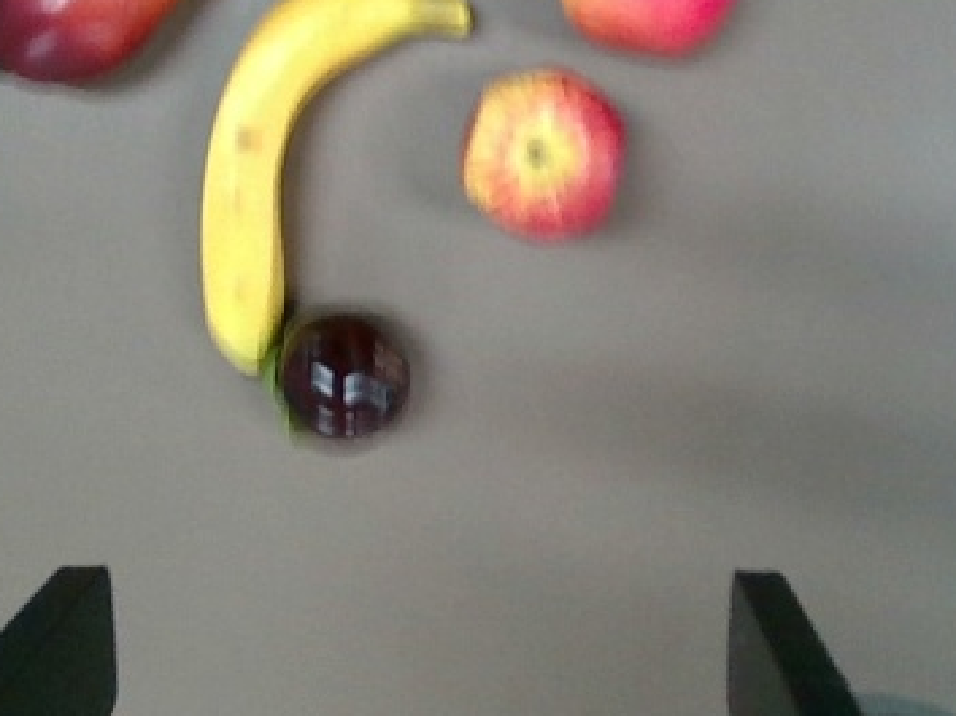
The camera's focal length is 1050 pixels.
From the camera's view, which of right or left makes the statement 'the apple lies to the ___ of the banana' true?
=> right
In a top-bottom mirrored copy of this photo, which side shows the banana, left or right?
=> left
If you cut the photo vertically between the apple and the dark round fruit at (341, 374), would the dark round fruit at (341, 374) be on the right-hand piece?
=> no
